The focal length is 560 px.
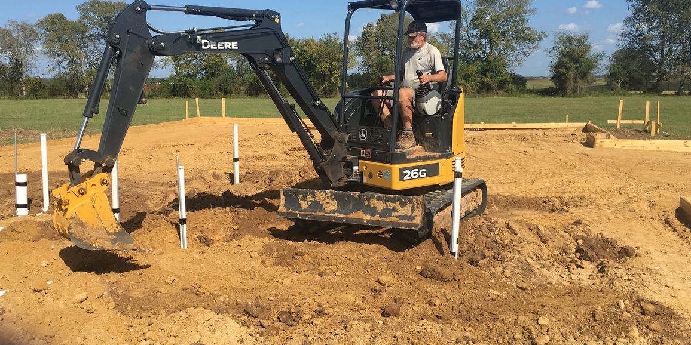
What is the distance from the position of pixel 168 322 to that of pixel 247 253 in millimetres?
2068

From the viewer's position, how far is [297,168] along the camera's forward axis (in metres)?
12.2

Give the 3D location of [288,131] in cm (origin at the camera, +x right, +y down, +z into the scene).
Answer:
(-197, -144, 1939)

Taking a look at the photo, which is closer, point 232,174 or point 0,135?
point 232,174

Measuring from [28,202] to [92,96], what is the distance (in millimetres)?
4536

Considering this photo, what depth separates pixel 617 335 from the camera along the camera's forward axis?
4636mm

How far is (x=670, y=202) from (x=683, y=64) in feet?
196

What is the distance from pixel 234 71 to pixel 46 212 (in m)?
58.2

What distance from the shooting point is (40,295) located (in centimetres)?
495

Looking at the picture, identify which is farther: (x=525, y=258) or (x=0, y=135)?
(x=0, y=135)

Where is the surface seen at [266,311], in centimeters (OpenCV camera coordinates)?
(-70, 123, 498)

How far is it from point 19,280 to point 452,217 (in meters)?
4.48

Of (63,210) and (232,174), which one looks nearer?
(63,210)

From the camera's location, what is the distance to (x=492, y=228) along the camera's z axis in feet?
23.7

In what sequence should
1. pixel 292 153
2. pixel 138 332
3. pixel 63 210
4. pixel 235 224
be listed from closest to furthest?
pixel 138 332
pixel 63 210
pixel 235 224
pixel 292 153

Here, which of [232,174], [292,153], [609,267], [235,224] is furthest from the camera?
[292,153]

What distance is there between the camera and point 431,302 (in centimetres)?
533

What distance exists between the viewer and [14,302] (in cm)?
478

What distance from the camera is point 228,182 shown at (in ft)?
37.1

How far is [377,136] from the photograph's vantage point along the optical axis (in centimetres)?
700

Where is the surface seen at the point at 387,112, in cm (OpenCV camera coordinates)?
(52, -74, 689)

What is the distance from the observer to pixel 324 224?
24.7ft

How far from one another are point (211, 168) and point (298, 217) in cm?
606
